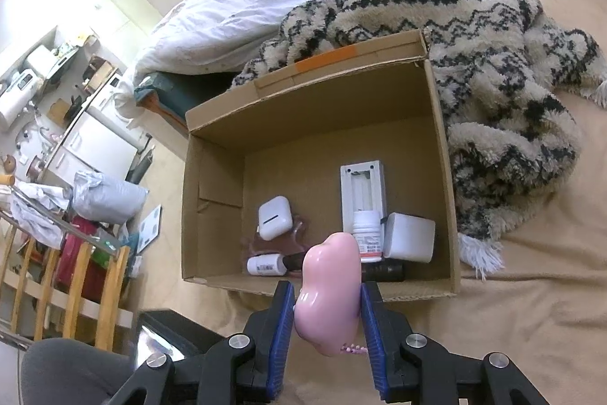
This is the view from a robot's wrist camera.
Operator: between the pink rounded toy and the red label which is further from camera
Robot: The red label.
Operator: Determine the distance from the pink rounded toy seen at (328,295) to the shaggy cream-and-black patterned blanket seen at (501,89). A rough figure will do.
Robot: 0.27 m.
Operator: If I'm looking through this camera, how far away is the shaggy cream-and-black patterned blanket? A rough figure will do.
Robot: 0.22 m.
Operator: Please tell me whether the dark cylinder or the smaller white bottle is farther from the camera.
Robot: The smaller white bottle.
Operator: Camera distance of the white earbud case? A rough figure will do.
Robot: 0.32 m.
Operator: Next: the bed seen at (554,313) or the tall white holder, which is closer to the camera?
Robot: The bed.
